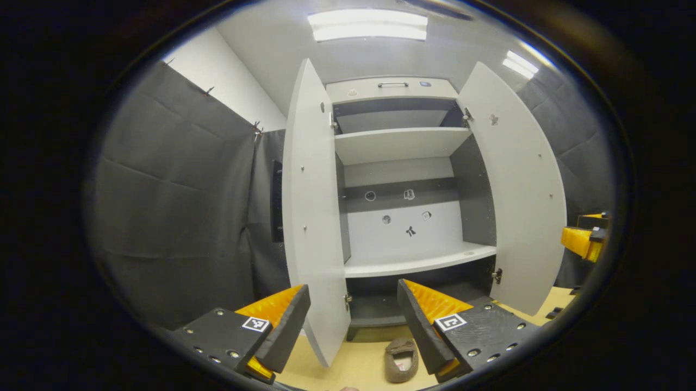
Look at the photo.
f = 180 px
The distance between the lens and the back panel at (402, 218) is 681 mm.
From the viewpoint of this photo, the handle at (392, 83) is 577 mm away.
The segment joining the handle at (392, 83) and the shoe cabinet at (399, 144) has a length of 327 mm.
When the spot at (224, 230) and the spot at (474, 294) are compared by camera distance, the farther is the spot at (224, 230).
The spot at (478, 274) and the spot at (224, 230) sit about 1270 mm from each other.
